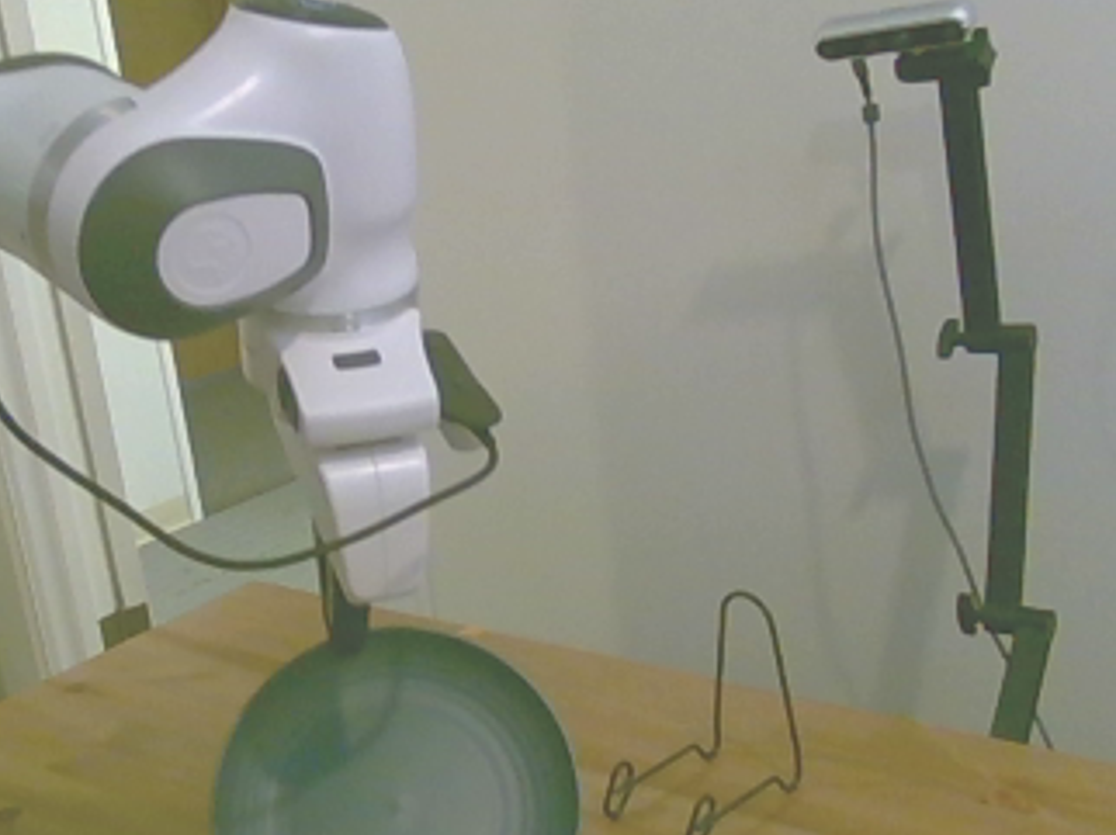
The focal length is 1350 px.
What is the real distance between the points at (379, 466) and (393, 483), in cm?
1.0
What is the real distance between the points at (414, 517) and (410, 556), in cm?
1.9
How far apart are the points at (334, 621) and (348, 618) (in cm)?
0.8
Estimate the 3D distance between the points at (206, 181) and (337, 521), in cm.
16.3
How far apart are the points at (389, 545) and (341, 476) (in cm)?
4.1
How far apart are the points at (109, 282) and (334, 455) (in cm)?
12.7
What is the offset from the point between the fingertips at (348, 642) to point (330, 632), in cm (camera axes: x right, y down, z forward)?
-0.8, -0.9, -1.9
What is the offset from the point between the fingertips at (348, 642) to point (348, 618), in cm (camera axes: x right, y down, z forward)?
0.2, -1.7, -2.2
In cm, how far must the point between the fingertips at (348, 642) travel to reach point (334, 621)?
2.8
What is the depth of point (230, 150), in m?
0.539
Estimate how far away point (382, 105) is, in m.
0.581
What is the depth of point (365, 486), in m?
0.600
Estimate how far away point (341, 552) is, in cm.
60.8
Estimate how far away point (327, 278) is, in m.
0.604
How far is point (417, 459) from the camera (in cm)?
60.6
